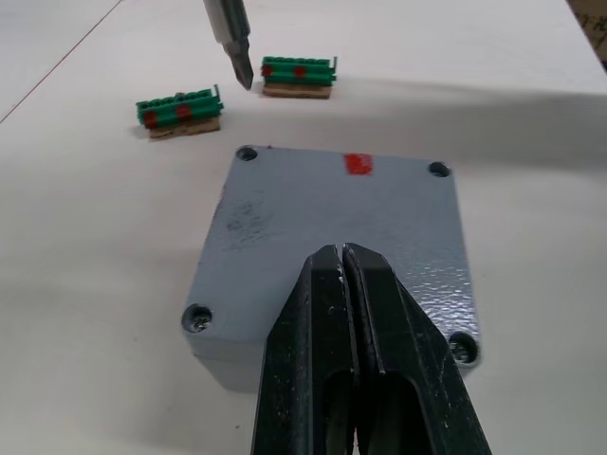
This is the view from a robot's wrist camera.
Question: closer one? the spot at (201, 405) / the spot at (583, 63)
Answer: the spot at (201, 405)

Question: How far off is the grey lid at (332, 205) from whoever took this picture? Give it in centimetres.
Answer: 11.7 centimetres

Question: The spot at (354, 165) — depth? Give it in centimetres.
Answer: 13.0 centimetres

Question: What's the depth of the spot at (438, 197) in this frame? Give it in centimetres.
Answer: 12.1 centimetres

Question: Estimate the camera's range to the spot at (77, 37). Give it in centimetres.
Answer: 29.3 centimetres

